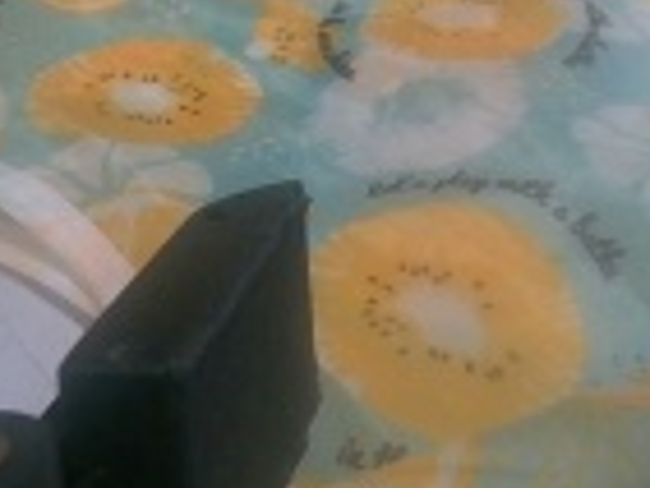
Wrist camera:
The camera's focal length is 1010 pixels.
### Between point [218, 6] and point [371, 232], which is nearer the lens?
point [371, 232]

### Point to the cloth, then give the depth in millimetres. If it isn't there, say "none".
[647, 269], 172 mm

